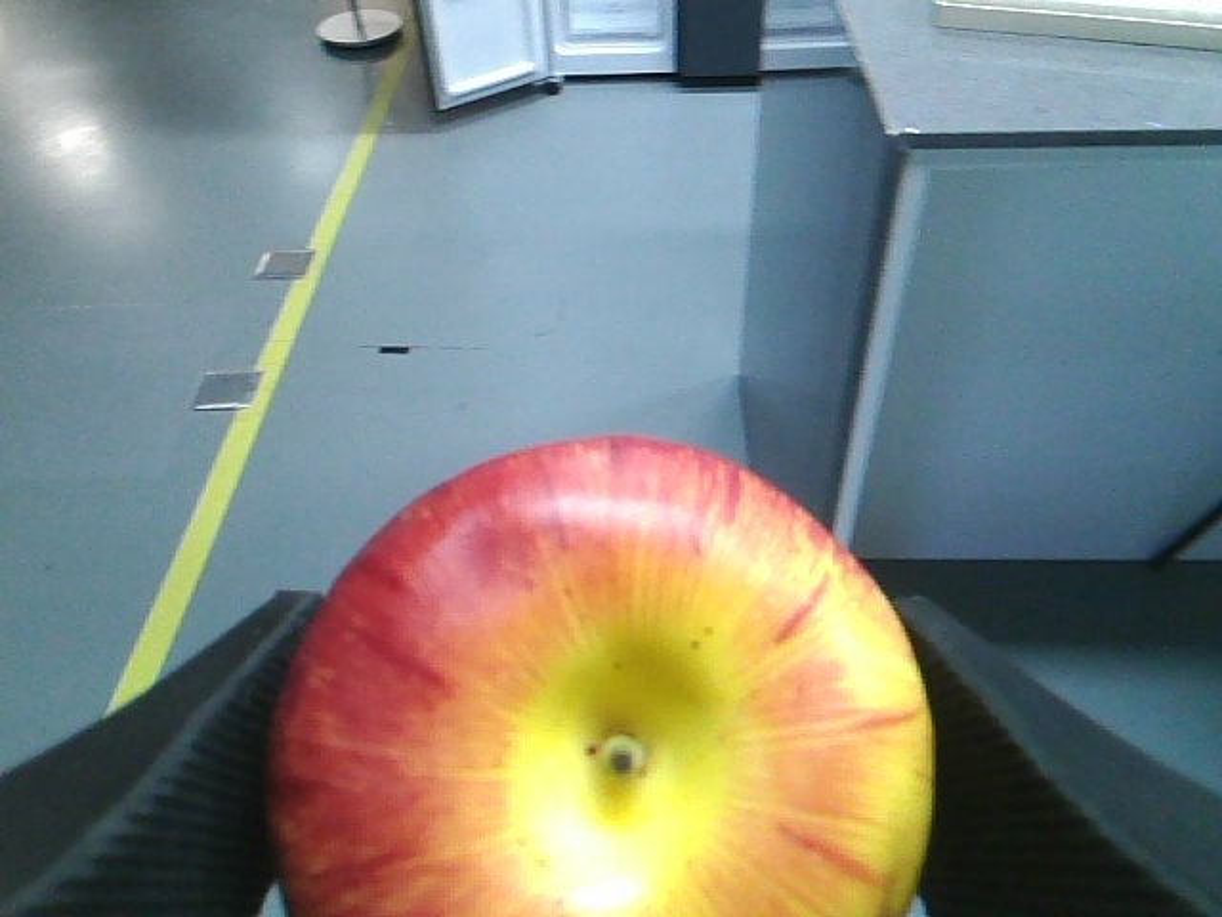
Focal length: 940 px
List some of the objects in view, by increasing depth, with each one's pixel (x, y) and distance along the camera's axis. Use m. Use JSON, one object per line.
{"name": "gray cabinet", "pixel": [1041, 377], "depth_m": 1.121}
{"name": "white cabinet", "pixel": [476, 48], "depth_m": 2.607}
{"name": "white cabinet", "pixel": [589, 37], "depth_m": 2.826}

